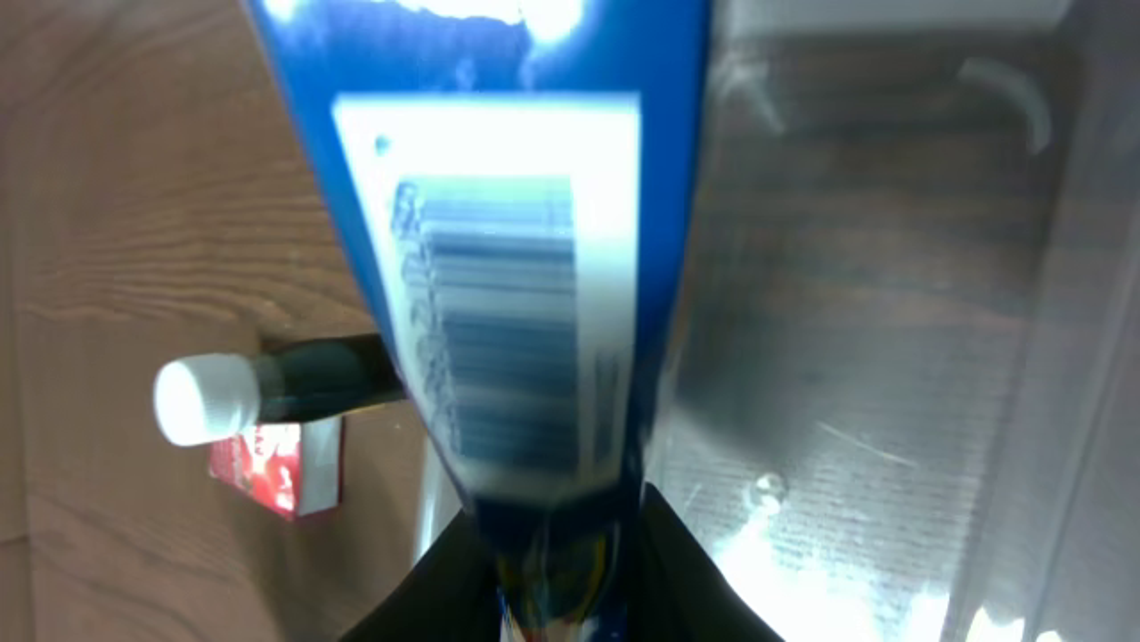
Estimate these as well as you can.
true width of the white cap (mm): 35
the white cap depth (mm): 189
